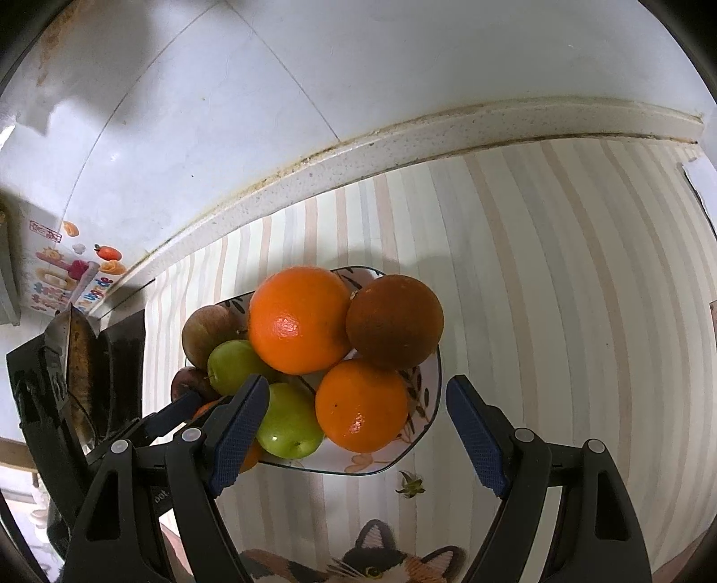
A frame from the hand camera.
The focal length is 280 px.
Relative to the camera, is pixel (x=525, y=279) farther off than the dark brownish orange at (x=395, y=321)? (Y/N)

Y

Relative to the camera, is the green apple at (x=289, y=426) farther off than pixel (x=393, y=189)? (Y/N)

N

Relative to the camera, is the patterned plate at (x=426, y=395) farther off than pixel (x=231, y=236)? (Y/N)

N

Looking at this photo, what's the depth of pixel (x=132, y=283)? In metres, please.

It's about 0.435 metres away.

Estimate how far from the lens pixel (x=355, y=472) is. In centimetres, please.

17.0 centimetres.

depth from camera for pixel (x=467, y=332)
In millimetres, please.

It's about 192 millimetres away.

